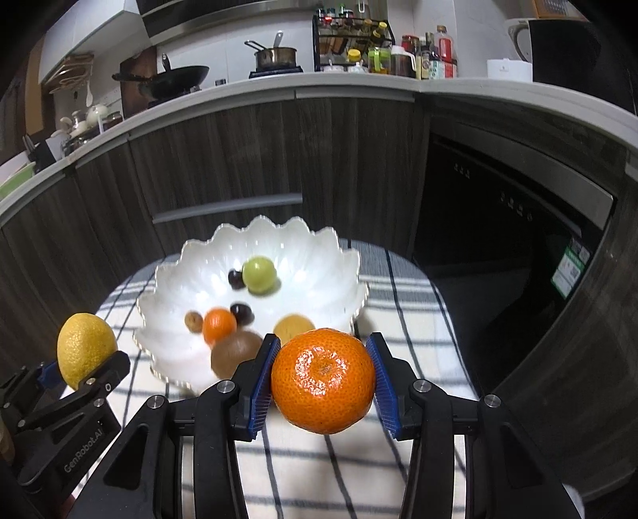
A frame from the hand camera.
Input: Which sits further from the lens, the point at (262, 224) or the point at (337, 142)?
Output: the point at (337, 142)
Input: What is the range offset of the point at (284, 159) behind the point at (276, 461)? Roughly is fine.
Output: about 51 cm
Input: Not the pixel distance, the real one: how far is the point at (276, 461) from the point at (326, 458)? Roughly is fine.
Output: about 5 cm
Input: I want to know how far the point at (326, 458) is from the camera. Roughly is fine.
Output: about 18 cm
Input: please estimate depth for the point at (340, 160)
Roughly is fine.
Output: about 70 cm
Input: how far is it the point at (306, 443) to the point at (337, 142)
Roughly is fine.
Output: about 73 cm
